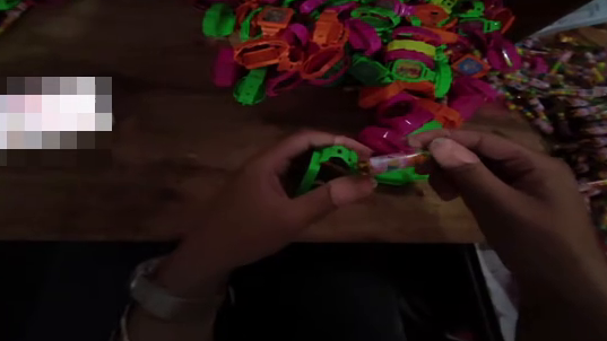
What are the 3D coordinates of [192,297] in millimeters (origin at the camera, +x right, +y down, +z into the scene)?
(-61, 88, 223)

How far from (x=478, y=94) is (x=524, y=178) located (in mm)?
292

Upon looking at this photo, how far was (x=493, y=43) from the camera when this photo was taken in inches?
17.97

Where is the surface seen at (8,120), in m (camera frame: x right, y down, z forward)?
(-0.255, -0.055, 0.291)

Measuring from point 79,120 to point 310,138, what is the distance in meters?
0.23

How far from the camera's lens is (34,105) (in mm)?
294

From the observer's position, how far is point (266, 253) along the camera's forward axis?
22.8 cm

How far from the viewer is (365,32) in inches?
14.89

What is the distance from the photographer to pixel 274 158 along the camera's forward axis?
0.22m

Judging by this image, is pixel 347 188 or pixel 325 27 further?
pixel 325 27

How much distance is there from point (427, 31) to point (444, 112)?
130mm

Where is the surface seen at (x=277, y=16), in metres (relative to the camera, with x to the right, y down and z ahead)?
(-0.027, -0.215, 0.339)

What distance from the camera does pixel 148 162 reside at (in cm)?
32.7

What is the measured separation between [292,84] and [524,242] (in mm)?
267

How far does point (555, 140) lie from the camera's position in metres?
0.49

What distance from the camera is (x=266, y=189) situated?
0.713ft

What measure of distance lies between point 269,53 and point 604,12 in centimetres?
48.1

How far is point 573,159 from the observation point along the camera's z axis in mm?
457

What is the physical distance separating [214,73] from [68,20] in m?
0.18

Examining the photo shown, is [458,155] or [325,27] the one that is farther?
[325,27]
